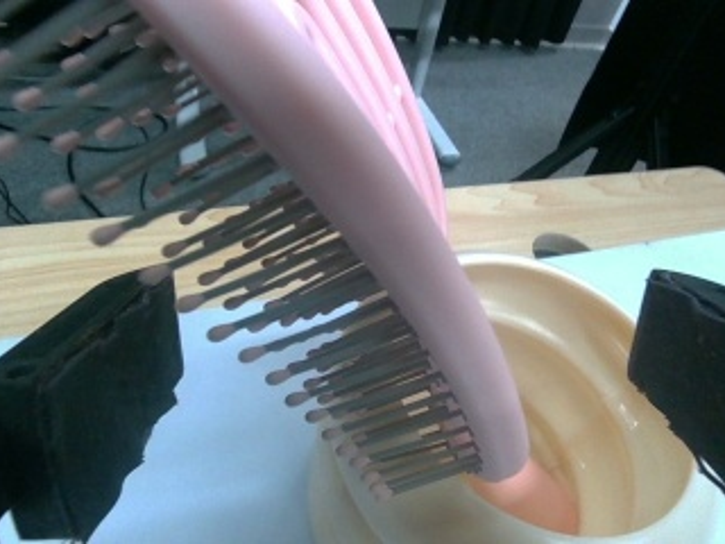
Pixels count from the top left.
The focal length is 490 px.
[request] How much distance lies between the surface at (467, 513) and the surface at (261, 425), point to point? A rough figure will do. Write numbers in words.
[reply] twelve centimetres
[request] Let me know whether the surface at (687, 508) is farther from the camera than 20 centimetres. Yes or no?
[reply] no
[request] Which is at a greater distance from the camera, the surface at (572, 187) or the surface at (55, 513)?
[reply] the surface at (572, 187)
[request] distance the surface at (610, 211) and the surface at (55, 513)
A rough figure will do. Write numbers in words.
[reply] forty-two centimetres
